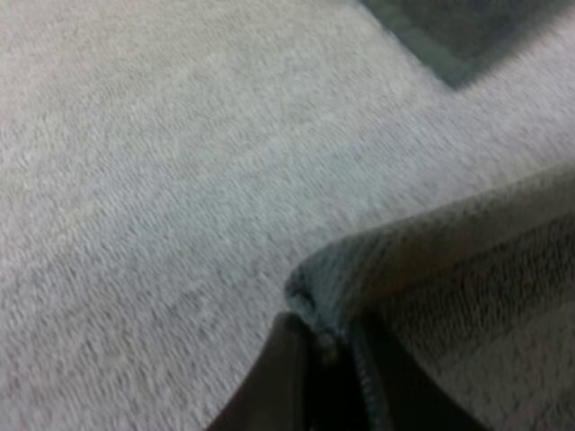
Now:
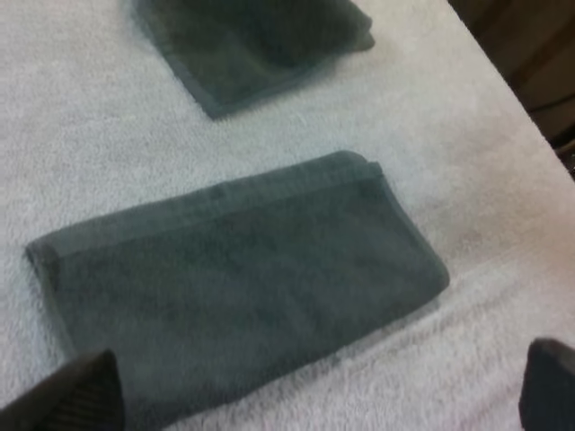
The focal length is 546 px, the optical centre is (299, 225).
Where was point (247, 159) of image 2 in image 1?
[523, 145]
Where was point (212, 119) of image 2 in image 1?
[453, 89]
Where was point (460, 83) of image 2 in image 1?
out of view
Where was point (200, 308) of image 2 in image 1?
out of view
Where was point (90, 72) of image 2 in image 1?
[261, 59]
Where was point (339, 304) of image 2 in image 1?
out of view
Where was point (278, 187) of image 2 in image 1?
out of view
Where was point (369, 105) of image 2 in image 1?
out of view
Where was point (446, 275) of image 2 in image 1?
out of view
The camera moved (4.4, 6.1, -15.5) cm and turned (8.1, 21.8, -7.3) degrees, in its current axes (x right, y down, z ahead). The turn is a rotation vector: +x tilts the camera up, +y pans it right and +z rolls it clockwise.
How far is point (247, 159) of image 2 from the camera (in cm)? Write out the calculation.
Same point in image 1: (523, 145)
Lens distortion: small
Corrected for the turn = (523, 145) rotated by (-8.1, -21.8, 7.3) degrees = (306, 240)
Shift in y = 240 - 159 = 81 px
Pixels from centre = 240 - 225 = 15 px
Depth = (focal length · move down - pixels from centre · move ahead) / shift = (546 · 6.1 - 15 · (-15.5)) / 81 = (3330.6 - (-232.5)) / 81 = 3563.1 / 81 = 44.0 cm
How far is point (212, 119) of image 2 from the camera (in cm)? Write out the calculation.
Same point in image 1: (453, 89)
Lens distortion: small
Corrected for the turn = (453, 89) rotated by (-8.1, -21.8, 7.3) degrees = (251, 179)
Shift in y = 179 - 119 = 60 px
Pixels from centre = 179 - 225 = -46 px
Depth = (focal length · move down - pixels from centre · move ahead) / shift = (546 · 6.1 - (-46) · (-15.5)) / 60 = (3330.6 - 713) / 60 = 2617.6 / 60 = 43.6 cm
